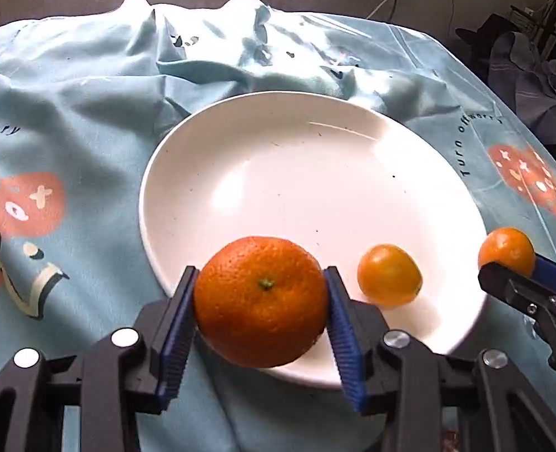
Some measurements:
between the surface at (x=428, y=138) and the surface at (x=499, y=241) which is further from camera
the surface at (x=428, y=138)
camera to the surface at (x=100, y=88) distance pls
[mm]
around 243 mm
Depth estimate for the surface at (x=241, y=84), please. [mm]
around 298 mm
Report the point-to-point distance between the surface at (x=100, y=88) and the surface at (x=60, y=76). [mm]
around 115 mm
Can you measure the surface at (x=241, y=84) to the surface at (x=444, y=60), in mm?
around 377 mm
camera to the surface at (x=444, y=60) longer than camera to the surface at (x=60, y=76)?
yes
How far from the camera would you say the surface at (x=82, y=210) is, in mm?
around 200 mm
